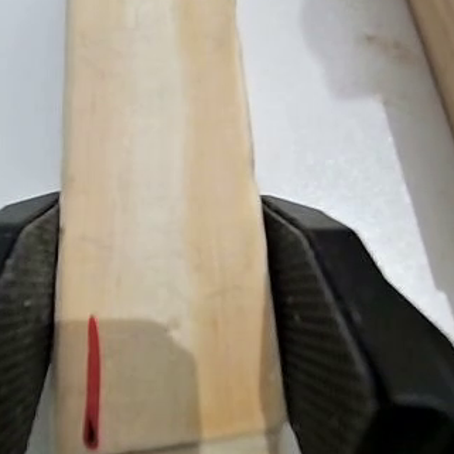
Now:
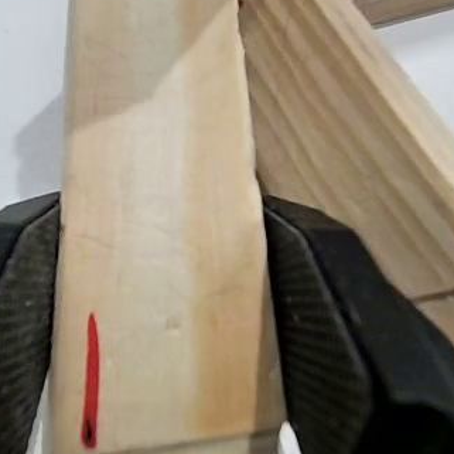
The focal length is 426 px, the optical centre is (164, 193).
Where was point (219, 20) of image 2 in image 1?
moved
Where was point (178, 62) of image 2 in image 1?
moved
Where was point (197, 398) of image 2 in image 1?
moved
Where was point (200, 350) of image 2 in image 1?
moved
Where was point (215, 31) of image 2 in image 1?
moved
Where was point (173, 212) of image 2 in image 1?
moved
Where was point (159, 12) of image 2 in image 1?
moved
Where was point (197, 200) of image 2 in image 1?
moved
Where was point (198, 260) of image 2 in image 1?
moved
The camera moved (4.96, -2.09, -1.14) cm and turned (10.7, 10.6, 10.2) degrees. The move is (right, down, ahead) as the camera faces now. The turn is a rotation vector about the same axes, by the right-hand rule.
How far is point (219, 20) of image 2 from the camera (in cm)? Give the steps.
Same point in image 1: it moved, so can't triangulate
Depth by eye ≈ 10.3 cm
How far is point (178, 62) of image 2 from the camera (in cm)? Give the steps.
Same point in image 1: it moved, so can't triangulate
Depth by eye ≈ 9.6 cm
